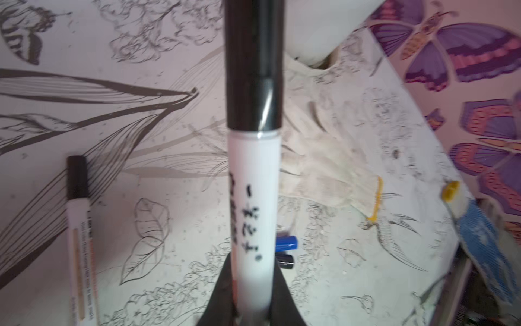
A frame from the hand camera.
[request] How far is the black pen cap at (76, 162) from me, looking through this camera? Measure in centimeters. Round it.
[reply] Looking through the camera, the black pen cap at (76, 162) is about 15cm away.
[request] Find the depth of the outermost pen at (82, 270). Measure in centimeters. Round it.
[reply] The outermost pen at (82, 270) appears at a camera distance of 14cm.
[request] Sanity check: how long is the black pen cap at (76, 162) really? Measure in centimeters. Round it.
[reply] The maximum extent of the black pen cap at (76, 162) is roughly 3cm.
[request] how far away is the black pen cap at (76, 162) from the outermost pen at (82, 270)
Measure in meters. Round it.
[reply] The real-world distance between the outermost pen at (82, 270) and the black pen cap at (76, 162) is approximately 0.08m.
